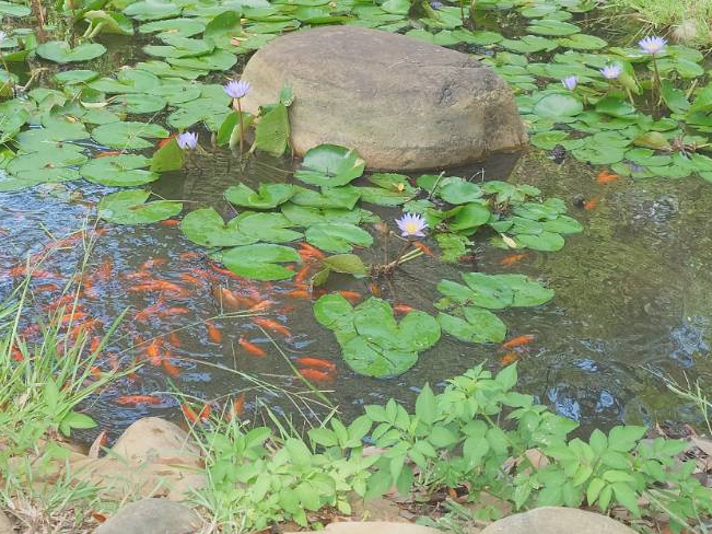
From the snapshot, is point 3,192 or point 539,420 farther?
point 3,192

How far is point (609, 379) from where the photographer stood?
1964mm

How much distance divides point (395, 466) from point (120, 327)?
2.58 ft

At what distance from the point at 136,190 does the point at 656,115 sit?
1509 mm

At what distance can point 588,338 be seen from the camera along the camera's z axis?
206cm

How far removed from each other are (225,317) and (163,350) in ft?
0.49

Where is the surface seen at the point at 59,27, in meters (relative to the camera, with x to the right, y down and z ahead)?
(-0.95, -0.77, 3.24)

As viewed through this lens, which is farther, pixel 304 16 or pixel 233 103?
pixel 304 16

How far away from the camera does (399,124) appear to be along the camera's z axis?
2.57 metres

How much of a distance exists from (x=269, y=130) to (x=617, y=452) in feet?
4.52

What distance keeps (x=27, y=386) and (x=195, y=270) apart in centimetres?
61

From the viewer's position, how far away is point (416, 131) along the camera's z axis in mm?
2574

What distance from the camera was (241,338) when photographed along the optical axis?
1981 mm

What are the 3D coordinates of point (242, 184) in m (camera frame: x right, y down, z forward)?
(-0.28, -0.20, 2.52)

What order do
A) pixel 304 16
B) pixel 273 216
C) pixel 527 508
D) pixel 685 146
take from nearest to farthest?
pixel 527 508, pixel 273 216, pixel 685 146, pixel 304 16

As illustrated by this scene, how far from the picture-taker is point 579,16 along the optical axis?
373 cm

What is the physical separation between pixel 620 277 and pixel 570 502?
2.96 ft

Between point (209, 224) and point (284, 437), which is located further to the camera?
point (209, 224)

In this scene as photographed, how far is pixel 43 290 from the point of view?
6.77ft

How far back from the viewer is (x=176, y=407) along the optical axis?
182 cm

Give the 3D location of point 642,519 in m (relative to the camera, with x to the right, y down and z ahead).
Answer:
(0.38, 0.34, 1.50)

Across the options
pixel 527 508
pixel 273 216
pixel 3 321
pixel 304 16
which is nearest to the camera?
pixel 527 508

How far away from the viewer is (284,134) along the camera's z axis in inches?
102
